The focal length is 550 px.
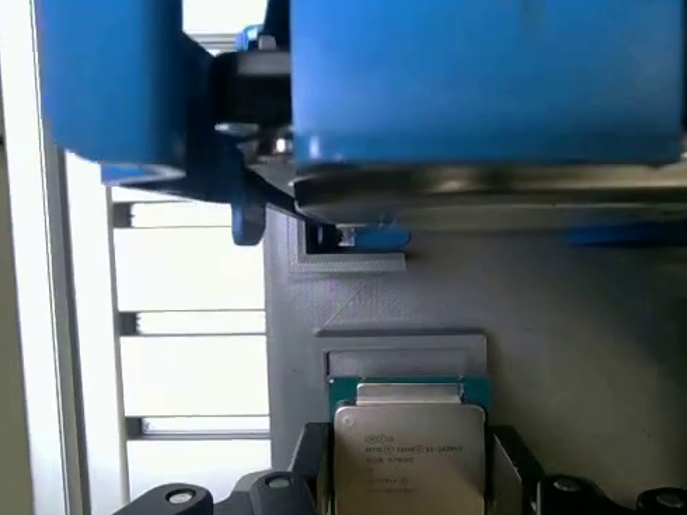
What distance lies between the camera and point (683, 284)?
184 millimetres

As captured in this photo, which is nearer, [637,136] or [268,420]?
[637,136]

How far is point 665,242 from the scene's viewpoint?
0.16 metres

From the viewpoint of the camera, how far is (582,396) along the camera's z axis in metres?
0.19

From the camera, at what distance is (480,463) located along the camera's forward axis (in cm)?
13.7

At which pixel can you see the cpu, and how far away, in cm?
[410,465], 13.8 cm

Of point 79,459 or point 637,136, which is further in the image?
point 79,459

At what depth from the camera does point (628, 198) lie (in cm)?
4.9

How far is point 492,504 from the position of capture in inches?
5.33

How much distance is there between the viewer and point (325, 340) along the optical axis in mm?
181

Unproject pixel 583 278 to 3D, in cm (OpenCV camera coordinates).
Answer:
(8.3, 0.7, 18.6)

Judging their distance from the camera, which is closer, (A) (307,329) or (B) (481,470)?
(B) (481,470)

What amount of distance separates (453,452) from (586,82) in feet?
0.39

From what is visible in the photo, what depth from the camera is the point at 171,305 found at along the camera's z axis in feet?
0.66

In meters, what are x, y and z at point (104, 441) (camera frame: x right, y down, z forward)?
(-0.089, 0.068, 0.204)

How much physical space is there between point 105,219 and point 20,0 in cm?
7.9

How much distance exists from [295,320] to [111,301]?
0.07 metres
